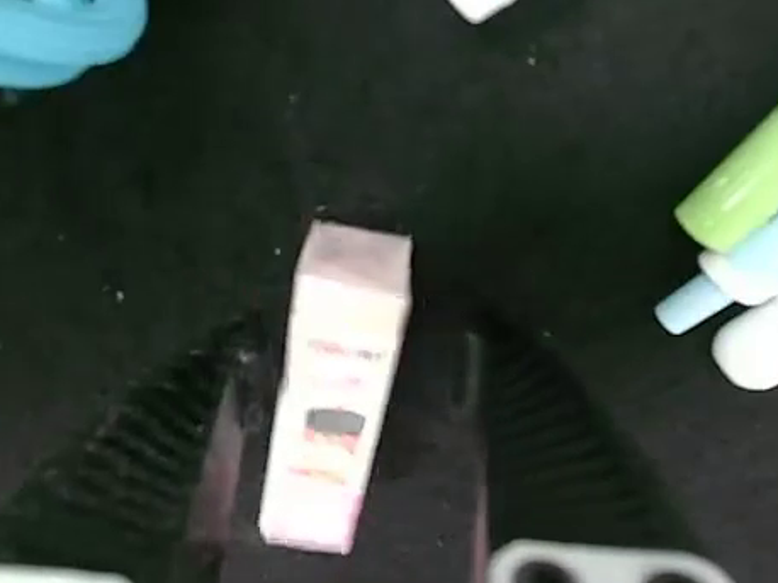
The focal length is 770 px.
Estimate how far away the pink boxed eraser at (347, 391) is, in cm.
11.8
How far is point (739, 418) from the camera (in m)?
0.132
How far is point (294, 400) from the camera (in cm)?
12.1
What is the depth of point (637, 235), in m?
0.115
